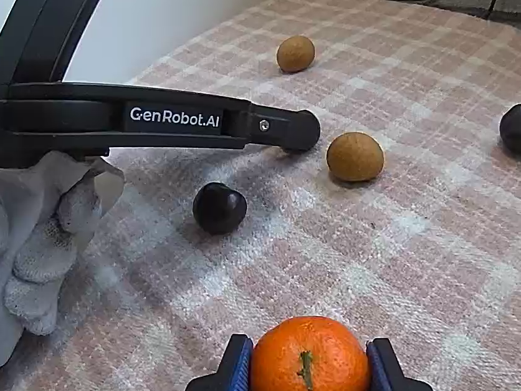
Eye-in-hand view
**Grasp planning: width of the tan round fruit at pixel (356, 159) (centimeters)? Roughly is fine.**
~3 cm

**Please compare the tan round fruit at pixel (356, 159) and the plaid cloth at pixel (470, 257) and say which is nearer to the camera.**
The plaid cloth

